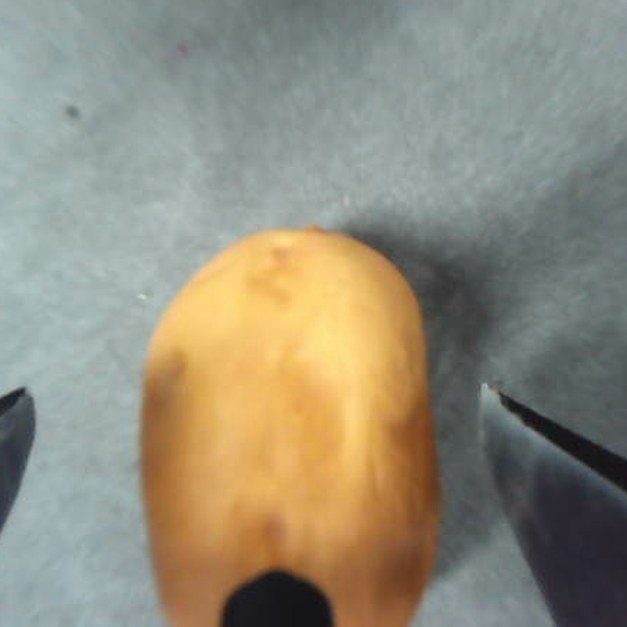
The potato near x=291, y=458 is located 3cm from the end effector's fingertips.
